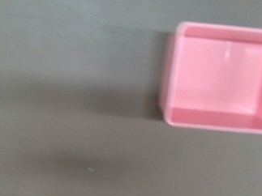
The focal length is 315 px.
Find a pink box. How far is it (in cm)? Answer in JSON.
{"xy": [237, 77], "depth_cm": 40.1}
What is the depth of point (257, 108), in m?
0.408
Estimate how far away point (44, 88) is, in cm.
40.5
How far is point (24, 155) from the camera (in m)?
0.428
